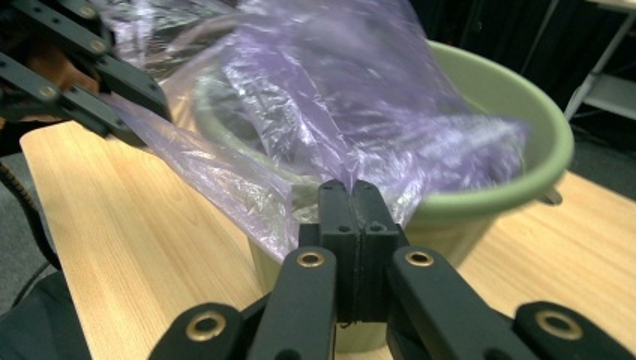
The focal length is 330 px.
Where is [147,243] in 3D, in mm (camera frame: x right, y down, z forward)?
(-177, 67, 339)

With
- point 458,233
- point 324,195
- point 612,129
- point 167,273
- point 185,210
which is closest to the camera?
point 324,195

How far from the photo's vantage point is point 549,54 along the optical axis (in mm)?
1769

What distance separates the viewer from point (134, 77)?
16.7 cm

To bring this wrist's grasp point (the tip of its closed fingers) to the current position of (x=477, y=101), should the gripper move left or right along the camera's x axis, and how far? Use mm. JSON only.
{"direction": "right", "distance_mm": 116}

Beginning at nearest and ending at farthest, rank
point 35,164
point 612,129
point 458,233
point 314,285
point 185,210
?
1. point 314,285
2. point 458,233
3. point 185,210
4. point 35,164
5. point 612,129

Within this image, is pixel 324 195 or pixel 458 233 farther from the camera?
pixel 458 233

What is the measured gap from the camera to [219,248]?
1.120 ft

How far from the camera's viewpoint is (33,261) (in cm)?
104.9

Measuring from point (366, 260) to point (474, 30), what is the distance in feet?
5.610

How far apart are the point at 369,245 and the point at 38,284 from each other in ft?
1.574

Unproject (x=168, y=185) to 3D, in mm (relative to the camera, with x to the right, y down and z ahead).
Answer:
(-187, 7, 410)

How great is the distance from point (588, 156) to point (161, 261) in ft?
6.861

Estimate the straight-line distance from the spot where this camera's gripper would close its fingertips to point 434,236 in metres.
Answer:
0.062

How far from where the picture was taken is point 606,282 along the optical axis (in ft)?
1.111

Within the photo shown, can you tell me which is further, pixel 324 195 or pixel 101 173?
pixel 101 173

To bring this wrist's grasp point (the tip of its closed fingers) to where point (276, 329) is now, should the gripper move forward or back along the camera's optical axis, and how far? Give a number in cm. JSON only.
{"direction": "back", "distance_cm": 6.2}

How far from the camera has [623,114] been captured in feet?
5.094

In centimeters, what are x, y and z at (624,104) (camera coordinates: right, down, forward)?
(145.8, -35.9, 153.8)

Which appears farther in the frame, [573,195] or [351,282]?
[573,195]

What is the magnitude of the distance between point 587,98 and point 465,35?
2.368 ft

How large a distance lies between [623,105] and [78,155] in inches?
83.33

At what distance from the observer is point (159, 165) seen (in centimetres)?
43.6

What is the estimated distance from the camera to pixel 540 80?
184.8 centimetres

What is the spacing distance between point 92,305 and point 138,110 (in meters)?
0.218

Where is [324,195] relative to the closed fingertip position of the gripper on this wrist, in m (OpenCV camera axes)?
(-0.007, -0.002, -0.016)

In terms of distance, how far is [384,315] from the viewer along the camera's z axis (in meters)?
0.079
